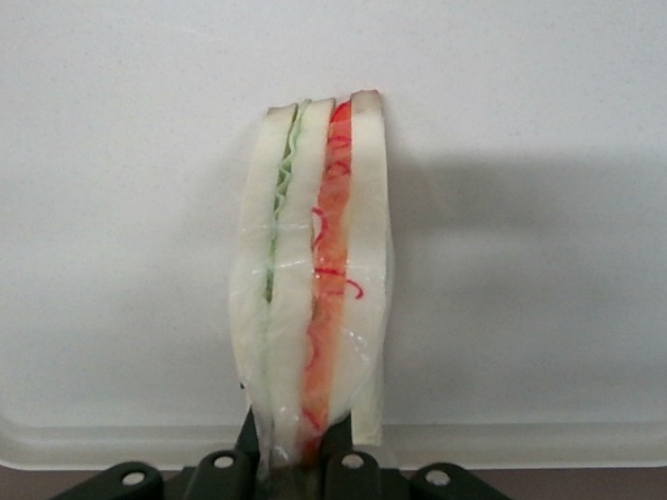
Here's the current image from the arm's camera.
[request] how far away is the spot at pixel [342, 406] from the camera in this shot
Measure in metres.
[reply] 0.135 m
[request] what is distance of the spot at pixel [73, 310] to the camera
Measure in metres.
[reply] 0.238 m
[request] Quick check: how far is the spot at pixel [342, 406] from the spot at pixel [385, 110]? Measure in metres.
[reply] 0.120 m
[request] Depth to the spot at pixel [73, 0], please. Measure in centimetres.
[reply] 19.5 cm
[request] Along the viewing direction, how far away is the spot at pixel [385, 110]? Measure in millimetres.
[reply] 203 mm
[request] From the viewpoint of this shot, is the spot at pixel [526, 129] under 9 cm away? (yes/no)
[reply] No
